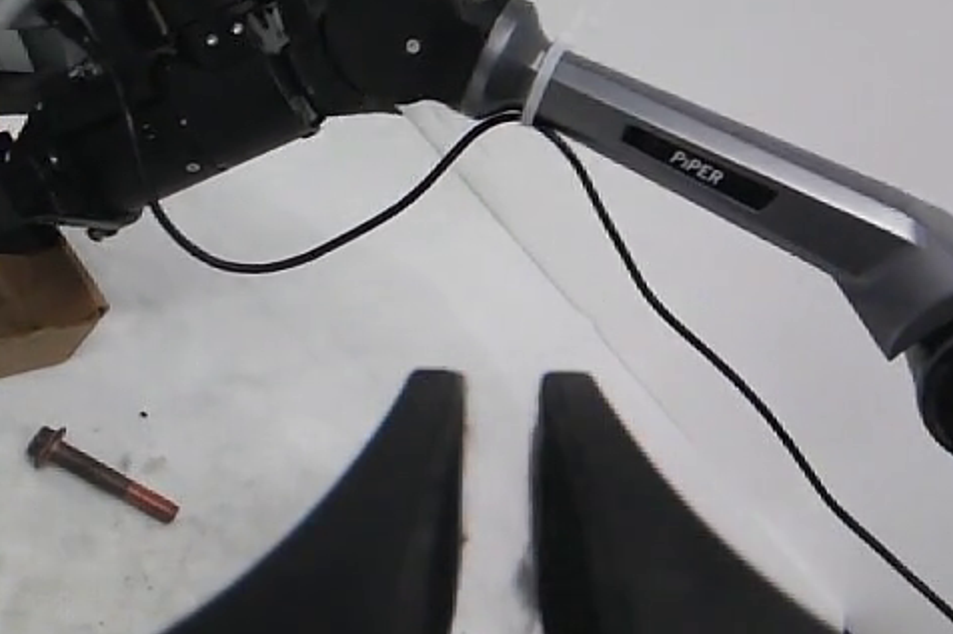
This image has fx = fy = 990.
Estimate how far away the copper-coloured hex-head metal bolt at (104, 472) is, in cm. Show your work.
Real size ~ 7.2 cm
Edges: (32, 440), (176, 504)
Size in pixels = sqrt((176 - 32)**2 + (504 - 440)**2) = 158 px
Depth = focal length * real size / size in pixels = 990 * 7.2 / 158 = 45.1 cm
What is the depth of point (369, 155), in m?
0.88
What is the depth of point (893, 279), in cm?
34.8
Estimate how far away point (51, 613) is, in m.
0.41
